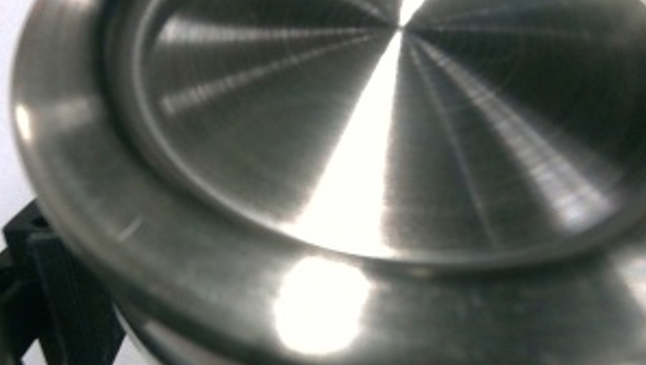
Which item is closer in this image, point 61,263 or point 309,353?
point 309,353

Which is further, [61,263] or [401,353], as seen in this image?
[61,263]

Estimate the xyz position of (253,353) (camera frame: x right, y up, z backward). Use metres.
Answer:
(-0.008, -0.020, -0.054)

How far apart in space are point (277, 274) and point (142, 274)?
0.056ft

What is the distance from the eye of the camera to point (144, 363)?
0.166m

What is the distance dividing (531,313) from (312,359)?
2.7cm

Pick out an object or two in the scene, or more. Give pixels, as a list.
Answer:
- lid [423, 109]

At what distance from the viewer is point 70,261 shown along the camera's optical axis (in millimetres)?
79

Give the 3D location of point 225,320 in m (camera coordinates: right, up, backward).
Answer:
(-0.012, -0.016, -0.055)

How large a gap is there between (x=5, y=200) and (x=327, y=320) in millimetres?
194

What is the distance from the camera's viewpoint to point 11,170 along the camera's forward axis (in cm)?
20.4

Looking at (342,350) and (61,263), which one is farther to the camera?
(61,263)

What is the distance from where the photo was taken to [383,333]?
0.054 m

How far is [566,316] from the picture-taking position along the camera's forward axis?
5.6 cm

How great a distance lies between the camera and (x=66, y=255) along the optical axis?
0.257 feet

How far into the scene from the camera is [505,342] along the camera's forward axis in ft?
0.177

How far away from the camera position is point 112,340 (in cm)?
8.8

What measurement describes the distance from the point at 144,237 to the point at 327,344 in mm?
28
